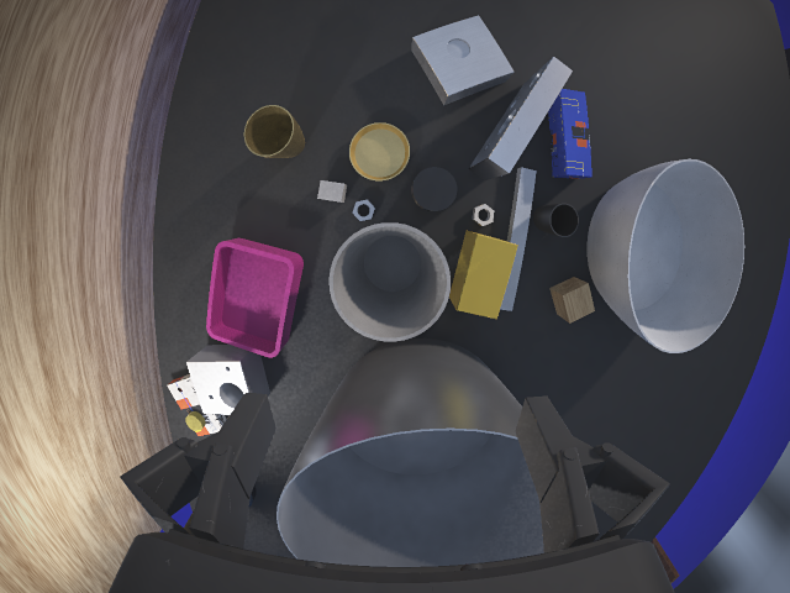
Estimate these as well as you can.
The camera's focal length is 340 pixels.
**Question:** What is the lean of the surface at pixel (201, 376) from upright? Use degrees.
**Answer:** 90

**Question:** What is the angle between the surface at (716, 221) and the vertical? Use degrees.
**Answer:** 7

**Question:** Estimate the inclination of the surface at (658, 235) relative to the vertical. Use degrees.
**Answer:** 90

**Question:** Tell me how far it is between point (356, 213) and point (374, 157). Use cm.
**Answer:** 5.8

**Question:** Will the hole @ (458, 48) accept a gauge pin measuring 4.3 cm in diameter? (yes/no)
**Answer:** No.

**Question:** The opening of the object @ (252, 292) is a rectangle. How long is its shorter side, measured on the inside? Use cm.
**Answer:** 7.8

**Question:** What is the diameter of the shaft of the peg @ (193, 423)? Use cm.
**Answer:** 2.6

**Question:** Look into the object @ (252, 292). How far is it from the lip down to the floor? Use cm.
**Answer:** 2.9

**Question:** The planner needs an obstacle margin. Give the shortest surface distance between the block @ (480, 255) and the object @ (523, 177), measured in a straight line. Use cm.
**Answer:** 0.5

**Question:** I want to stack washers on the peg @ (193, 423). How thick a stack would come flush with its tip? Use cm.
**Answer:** 1.0

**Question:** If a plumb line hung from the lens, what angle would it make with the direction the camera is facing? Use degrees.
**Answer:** 15

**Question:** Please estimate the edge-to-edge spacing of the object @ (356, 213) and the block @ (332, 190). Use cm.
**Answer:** 1.2

